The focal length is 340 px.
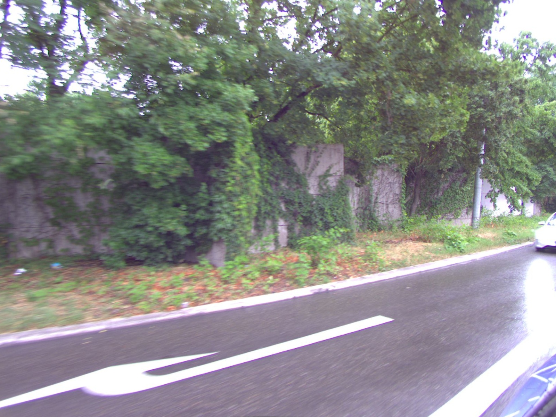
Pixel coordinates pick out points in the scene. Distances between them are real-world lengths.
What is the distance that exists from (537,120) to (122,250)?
27357mm

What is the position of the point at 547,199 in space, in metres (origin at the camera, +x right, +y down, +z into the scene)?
(26.27, -0.83, 34.59)

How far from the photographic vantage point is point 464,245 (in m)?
11.0

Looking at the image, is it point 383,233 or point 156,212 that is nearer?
point 156,212

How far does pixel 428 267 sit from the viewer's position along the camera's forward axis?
873cm

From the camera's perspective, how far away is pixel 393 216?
48.2 feet

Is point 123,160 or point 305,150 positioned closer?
point 123,160

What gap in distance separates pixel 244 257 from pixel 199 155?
2.64 metres

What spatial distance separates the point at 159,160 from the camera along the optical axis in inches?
222

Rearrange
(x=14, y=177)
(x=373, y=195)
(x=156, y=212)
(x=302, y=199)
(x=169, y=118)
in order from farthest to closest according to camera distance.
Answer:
(x=373, y=195) > (x=302, y=199) > (x=14, y=177) > (x=156, y=212) > (x=169, y=118)

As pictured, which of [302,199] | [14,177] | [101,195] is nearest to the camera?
[14,177]

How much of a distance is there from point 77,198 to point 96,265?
7.27 feet

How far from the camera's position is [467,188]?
60.0 ft

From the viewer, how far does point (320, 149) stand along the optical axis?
36.2 feet

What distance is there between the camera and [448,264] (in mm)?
9394

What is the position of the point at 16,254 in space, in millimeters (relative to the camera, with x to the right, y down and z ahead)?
(-5665, 962, 7282)

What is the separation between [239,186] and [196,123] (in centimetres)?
146

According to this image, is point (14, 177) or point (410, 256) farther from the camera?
point (410, 256)

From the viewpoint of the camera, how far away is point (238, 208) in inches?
276

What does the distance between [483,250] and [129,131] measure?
36.5ft

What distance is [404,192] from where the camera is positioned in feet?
59.1

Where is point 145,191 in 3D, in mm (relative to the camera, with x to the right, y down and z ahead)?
(-2660, -324, 6841)

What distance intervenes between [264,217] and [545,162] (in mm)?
29586
